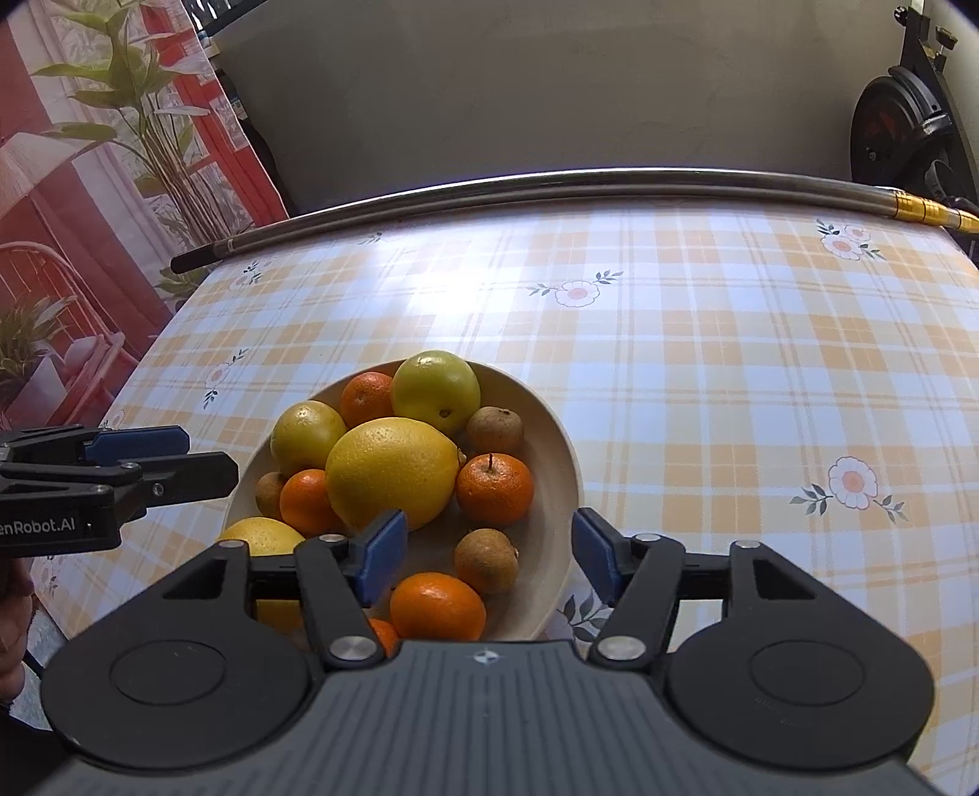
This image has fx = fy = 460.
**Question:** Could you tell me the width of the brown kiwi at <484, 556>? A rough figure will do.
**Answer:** 1 inch.

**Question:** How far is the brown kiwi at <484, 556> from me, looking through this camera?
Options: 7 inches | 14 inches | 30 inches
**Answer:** 7 inches

